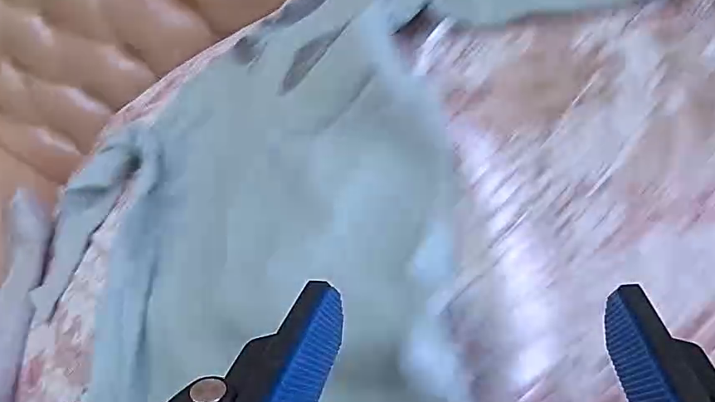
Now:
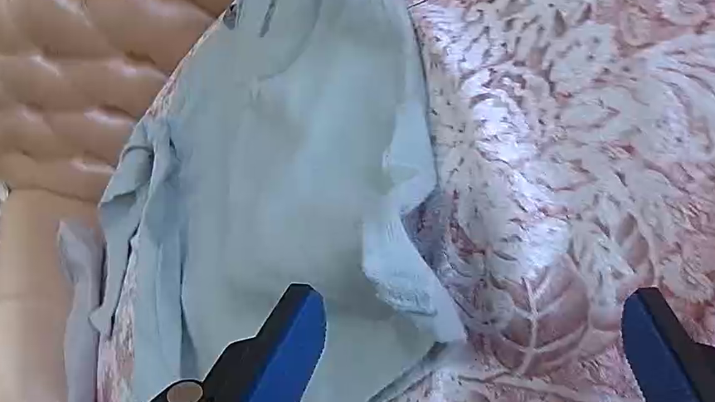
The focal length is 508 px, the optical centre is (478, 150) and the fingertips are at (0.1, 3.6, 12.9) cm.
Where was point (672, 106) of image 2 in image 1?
[656, 277]
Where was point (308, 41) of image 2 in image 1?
[340, 118]
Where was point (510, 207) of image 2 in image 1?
[515, 323]
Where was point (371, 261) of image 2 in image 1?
[404, 347]
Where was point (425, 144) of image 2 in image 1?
[448, 258]
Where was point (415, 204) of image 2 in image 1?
[440, 308]
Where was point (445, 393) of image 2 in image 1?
out of view
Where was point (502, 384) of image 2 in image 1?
out of view
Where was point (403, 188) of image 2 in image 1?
[436, 296]
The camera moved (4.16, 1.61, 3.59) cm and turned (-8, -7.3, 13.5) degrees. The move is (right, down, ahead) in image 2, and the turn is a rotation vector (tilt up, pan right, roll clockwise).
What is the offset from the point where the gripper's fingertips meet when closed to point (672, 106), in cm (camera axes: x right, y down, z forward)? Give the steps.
In image 1: (656, 277)
Lens distortion: too large to triangulate
Depth ≈ 13.6 cm
Right of the camera ≈ 5.5 cm
Down from the camera ≈ -1.2 cm
Offset = (right, down, depth) - fingertips = (5.5, -1.2, 13.6) - (0.1, 3.6, 12.9) = (5.4, -4.8, 0.7) cm
Would closing now pinch that exact spot? no
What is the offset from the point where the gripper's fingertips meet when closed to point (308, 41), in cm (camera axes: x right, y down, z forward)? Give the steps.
In image 1: (340, 118)
Lens distortion: small
With the camera's turn undone = (340, 118) rotated by (8, 7.3, -13.5) degrees = (394, 74)
Disparity in x = 394 - 308 = 86 px
Pixels from centre = 394 - 478 = -84 px
Depth = (focal length × move right - pixels from centre × move ahead) / disparity = (508 × 4.16 - (-84) × 3.59) / 86 = (2113.28 - (-301.56)) / 86 = 2414.84 / 86 = 28.1 cm
Right of the camera ≈ -9.9 cm
Down from the camera ≈ -6.3 cm
Offset = (right, down, depth) - fingertips = (-9.9, -6.3, 28.1) - (0.1, 3.6, 12.9) = (-10.0, -9.9, 15.2) cm
Would closing now pinch that exact spot? no
